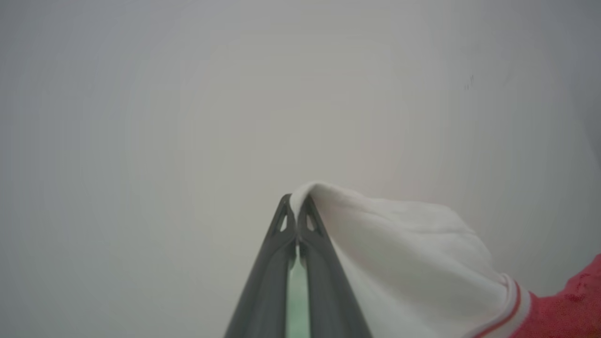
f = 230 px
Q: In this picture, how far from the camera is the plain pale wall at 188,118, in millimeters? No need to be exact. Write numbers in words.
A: Two hundred four millimetres.
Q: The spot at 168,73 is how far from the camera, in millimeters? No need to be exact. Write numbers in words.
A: Two hundred millimetres.
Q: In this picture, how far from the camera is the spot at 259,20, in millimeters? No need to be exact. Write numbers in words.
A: Two hundred six millimetres.
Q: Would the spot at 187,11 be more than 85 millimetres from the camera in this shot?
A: Yes.
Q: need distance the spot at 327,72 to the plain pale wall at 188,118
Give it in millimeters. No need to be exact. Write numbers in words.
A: One hundred thirty-three millimetres.
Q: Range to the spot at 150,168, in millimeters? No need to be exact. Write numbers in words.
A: Two hundred thirteen millimetres.
